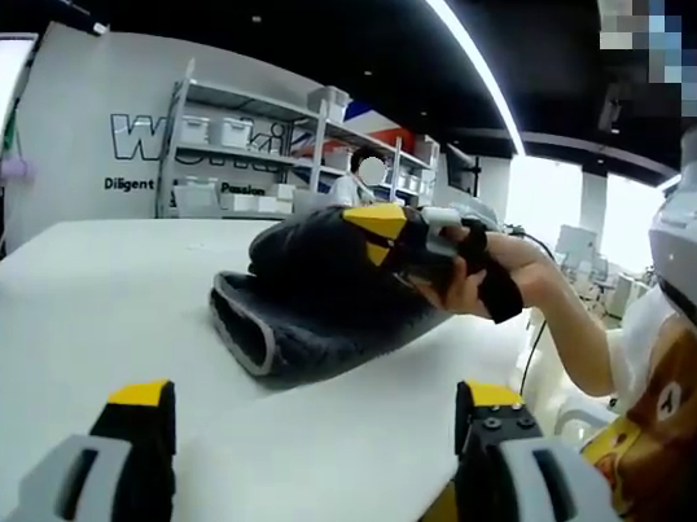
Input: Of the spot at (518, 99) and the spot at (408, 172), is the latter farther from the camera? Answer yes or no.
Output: Yes.
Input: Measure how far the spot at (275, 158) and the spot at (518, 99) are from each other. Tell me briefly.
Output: Looks like 358 cm.
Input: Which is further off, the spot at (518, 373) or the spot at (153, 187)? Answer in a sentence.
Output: The more distant is the spot at (153, 187).
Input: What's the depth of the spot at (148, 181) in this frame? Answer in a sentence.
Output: That's 201 cm.
